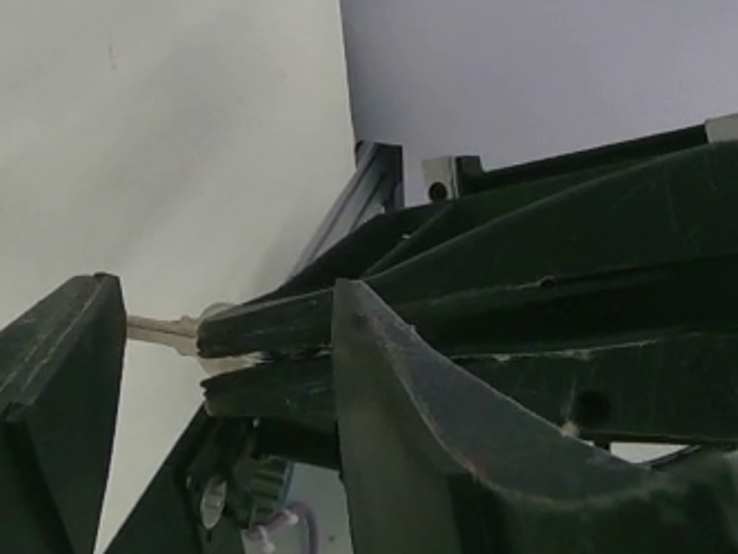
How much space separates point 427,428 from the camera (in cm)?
8.5

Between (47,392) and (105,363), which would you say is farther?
(105,363)

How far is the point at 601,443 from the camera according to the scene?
0.197 m

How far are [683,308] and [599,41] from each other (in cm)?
51.1

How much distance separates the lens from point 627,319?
0.658 ft

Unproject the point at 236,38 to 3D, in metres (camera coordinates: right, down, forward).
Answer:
(-0.075, -0.136, 0.482)

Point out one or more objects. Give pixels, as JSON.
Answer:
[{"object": "key blade", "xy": [165, 328]}]

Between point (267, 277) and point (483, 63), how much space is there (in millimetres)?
268

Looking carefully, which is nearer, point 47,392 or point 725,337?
point 47,392

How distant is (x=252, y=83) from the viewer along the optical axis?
20.02 inches

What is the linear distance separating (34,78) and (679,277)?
24.1 centimetres

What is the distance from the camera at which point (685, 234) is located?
18.9 cm

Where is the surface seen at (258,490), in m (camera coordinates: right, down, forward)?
(-0.071, 0.134, 0.560)

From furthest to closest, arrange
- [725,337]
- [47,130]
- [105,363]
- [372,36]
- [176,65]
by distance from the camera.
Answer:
[372,36] > [176,65] > [47,130] > [725,337] > [105,363]

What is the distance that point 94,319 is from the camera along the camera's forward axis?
0.380 ft

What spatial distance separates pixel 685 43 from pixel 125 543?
1.670 ft

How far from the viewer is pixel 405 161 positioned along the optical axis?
768 millimetres

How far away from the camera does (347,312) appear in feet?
0.412
